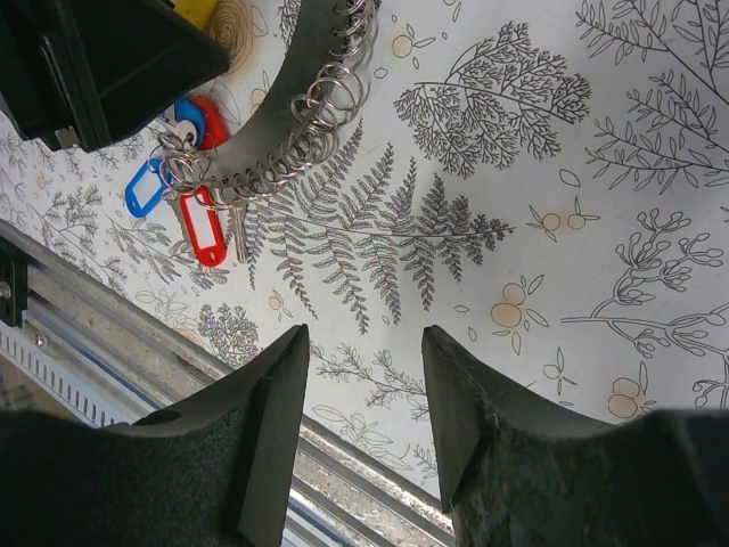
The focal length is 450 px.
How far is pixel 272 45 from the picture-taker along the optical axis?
21.3 cm

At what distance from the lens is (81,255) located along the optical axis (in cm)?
32.1

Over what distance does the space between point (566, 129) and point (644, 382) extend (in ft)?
0.336

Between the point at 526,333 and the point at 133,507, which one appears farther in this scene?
the point at 526,333

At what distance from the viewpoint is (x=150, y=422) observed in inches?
2.80

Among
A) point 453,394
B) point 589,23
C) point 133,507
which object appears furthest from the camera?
point 589,23

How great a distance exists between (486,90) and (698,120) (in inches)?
2.87

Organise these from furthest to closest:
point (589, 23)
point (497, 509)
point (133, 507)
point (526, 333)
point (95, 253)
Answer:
point (95, 253) > point (526, 333) > point (589, 23) > point (497, 509) > point (133, 507)

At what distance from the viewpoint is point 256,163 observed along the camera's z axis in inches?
9.06

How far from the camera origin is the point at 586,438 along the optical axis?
0.141ft

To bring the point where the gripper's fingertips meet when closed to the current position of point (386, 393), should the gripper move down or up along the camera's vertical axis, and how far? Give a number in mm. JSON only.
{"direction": "down", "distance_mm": 40}

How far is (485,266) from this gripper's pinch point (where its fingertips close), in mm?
70

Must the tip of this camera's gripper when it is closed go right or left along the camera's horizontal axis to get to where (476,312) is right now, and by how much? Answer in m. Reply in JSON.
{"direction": "right", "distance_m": 0.048}

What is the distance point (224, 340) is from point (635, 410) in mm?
218

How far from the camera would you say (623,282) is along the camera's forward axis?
169 millimetres

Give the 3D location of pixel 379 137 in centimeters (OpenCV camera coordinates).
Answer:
(0.5, -6.3, 19.9)

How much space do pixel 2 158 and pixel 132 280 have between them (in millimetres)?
158

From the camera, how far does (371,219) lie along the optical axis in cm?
21.0

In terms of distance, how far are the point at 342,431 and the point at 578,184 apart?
0.565 feet

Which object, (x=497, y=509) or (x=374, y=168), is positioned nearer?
(x=497, y=509)

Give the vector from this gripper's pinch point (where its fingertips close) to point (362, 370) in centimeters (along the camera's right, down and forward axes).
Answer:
(-0.2, 2.9, 8.3)

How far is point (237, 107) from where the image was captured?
0.231 metres

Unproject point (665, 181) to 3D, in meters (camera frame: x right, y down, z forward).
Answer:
(0.105, -0.034, 0.156)

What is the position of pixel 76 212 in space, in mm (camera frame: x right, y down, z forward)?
(-206, -47, 312)

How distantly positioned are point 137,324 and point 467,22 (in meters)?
0.276

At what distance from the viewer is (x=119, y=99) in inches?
7.40
